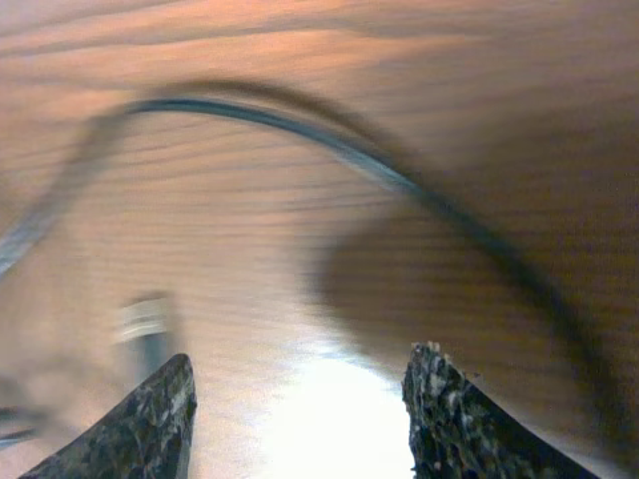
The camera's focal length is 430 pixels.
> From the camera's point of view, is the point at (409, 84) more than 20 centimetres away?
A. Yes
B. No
B. No
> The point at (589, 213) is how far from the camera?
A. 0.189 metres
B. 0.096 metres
B. 0.096 metres
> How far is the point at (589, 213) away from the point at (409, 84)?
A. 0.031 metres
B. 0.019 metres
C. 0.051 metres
C. 0.051 metres
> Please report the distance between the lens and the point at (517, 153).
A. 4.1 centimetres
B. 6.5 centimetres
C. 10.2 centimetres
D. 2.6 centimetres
C. 10.2 centimetres
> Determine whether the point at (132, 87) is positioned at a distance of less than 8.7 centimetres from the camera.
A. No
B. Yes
A. No
